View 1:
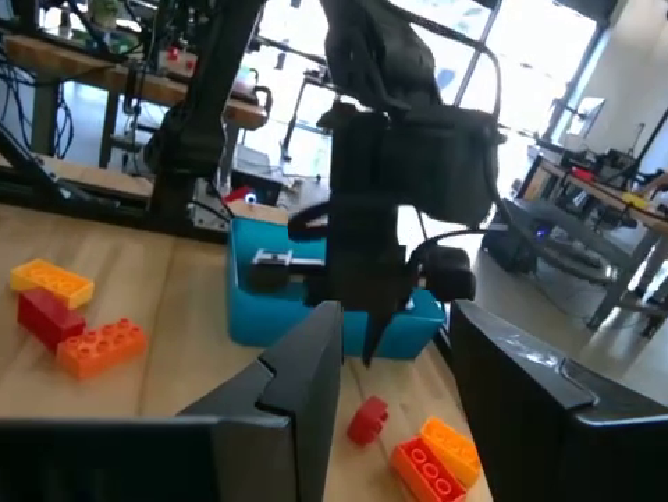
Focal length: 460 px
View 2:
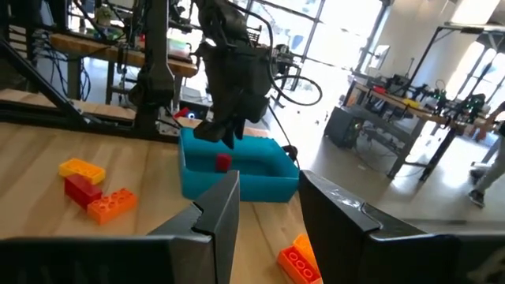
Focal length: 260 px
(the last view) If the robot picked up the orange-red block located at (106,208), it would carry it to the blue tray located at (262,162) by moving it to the right in the frame.
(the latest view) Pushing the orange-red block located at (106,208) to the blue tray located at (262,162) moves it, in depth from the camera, farther
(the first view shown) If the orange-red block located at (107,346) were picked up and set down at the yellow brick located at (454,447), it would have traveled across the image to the right.
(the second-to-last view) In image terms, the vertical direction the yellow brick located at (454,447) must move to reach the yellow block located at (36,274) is up.
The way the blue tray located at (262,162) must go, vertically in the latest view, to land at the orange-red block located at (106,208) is down.
